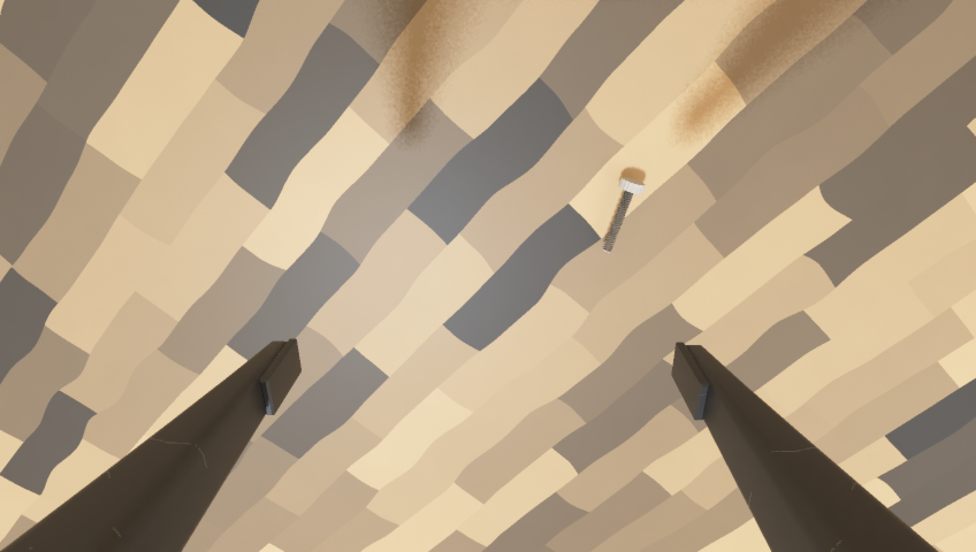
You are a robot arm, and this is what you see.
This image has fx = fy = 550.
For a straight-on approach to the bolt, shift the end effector 5 centimetres to the right and 1 centimetre up.
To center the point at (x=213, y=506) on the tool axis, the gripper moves 15 centimetres to the left and 15 centimetres down.
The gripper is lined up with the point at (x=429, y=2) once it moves 2 centimetres to the left and 9 centimetres up.
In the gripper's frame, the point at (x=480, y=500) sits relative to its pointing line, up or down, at 15 centimetres down.
